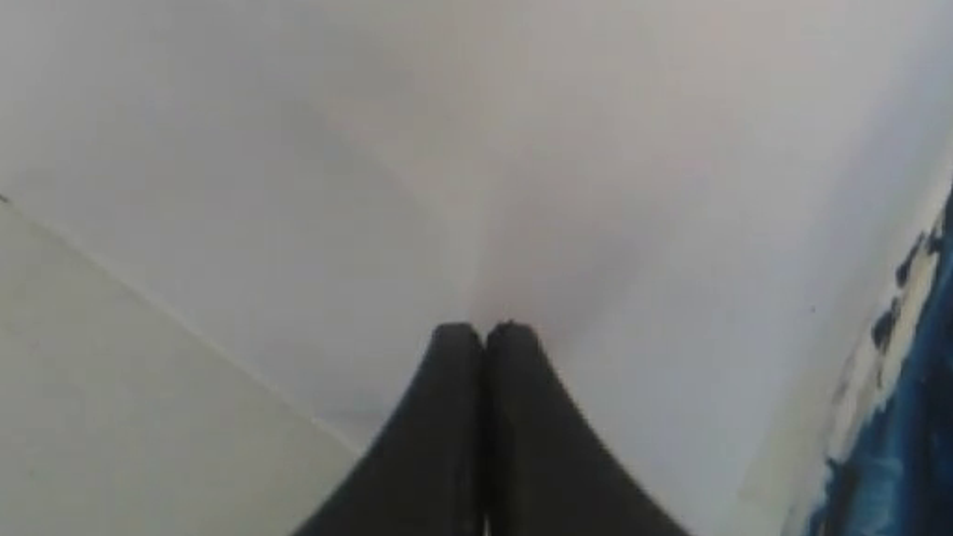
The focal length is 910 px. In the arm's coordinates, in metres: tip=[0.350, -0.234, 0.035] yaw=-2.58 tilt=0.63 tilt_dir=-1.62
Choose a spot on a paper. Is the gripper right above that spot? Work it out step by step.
Paper: at (492, 41)
Where the gripper would land: (448, 383)
Gap right in the image ~ 0.007 m
Gap up in the image ~ 0.051 m
Image right, in the arm's axes = (cos(yaw), sin(yaw)) = (cos(-2.58), sin(-2.58)) = (-0.846, -0.533)
Image up, in the arm's axes = (-sin(yaw), cos(yaw)) = (0.533, -0.846)
Move = gap right * image right + gap up * image up = 0.007 * (-0.846, -0.533) + 0.051 * (0.533, -0.846) = (0.021, -0.047) m
New position = tip + move = (0.350, -0.234) + (0.021, -0.047) = (0.371, -0.281) m
Distance to move = sqrt(0.021**2 + (-0.047)**2) = 0.051 m
Lined up (within 0.02 m)? 0.051 >= 0.02, so no
